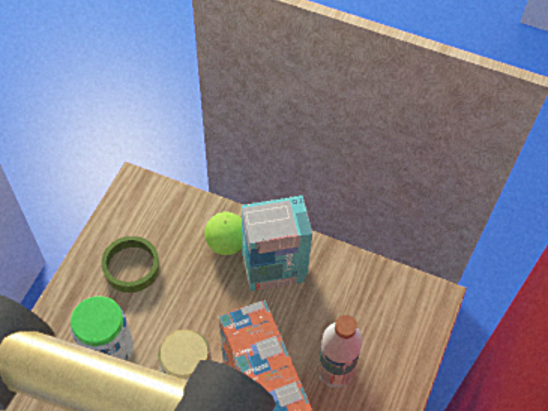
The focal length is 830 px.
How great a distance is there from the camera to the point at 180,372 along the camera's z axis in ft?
3.750

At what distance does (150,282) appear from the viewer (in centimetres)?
133.1

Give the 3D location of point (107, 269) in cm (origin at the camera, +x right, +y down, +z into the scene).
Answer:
(-26.5, 10.2, 132.3)

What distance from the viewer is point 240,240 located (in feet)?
4.366

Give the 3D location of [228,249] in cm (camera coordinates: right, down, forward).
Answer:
(-7.2, 7.1, 132.9)

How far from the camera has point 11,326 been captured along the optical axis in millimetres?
868

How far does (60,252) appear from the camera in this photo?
2.084 m

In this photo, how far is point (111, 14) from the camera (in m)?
2.517

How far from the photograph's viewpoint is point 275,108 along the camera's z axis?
1.693 meters

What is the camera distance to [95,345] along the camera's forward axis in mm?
1176

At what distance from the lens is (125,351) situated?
1235 millimetres

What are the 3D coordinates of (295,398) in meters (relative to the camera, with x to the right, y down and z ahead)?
(0.026, 0.237, 1.015)

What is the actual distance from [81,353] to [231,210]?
1.992 feet
